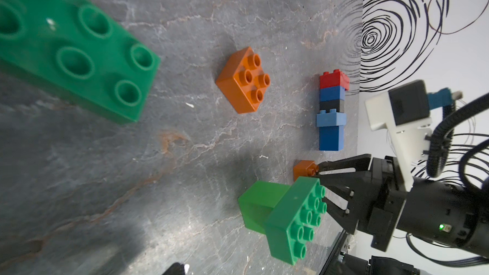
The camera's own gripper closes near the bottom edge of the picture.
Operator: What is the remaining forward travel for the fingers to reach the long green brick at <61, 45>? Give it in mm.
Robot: 9 millimetres
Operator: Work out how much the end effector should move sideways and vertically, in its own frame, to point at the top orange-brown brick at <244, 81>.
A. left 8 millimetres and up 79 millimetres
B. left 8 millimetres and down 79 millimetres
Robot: A. left 8 millimetres and up 79 millimetres
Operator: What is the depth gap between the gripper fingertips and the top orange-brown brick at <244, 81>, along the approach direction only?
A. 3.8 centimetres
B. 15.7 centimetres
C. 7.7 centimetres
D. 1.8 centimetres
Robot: C. 7.7 centimetres
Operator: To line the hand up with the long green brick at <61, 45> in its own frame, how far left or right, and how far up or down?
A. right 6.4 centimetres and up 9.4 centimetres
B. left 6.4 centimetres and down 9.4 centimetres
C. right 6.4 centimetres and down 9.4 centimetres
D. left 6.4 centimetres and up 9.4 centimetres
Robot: D. left 6.4 centimetres and up 9.4 centimetres
